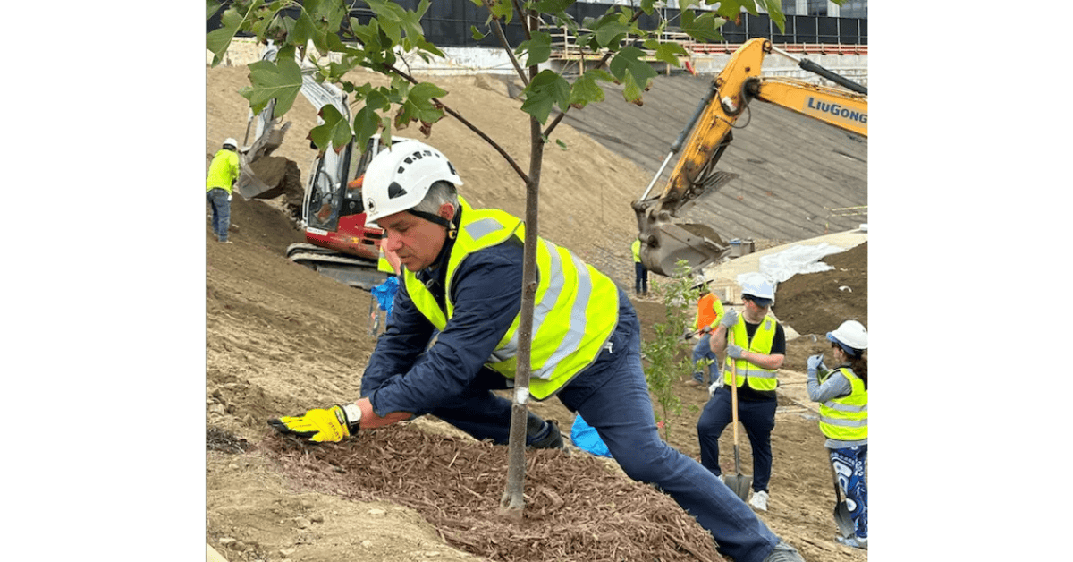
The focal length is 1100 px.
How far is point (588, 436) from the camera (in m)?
5.648
